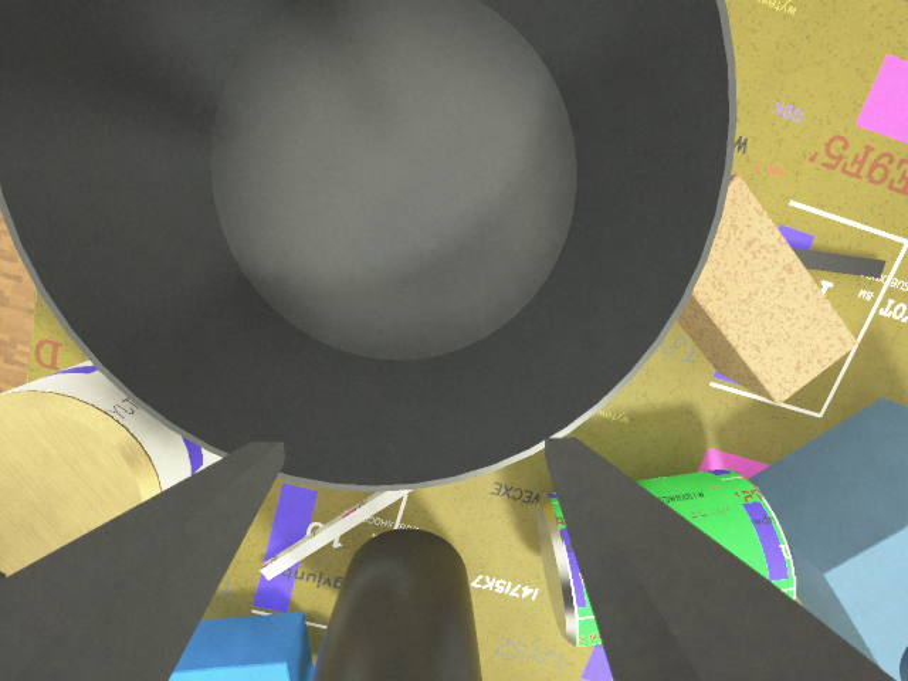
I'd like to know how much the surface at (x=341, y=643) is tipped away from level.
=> about 89 degrees
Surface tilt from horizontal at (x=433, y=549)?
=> about 86 degrees
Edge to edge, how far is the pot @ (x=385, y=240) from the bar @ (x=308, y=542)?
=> about 5.9 centimeters
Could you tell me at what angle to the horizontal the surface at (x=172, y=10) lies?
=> about 76 degrees
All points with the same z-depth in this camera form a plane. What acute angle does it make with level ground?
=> about 13 degrees
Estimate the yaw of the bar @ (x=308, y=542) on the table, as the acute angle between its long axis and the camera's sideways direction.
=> about 34 degrees
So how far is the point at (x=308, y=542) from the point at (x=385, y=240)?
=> about 18.2 centimeters
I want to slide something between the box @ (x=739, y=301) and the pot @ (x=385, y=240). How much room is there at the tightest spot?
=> about 0.9 centimeters
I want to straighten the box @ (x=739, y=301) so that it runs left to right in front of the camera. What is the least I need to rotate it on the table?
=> about 48 degrees
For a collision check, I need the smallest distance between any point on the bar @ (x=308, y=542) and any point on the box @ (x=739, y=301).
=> about 16.7 centimeters
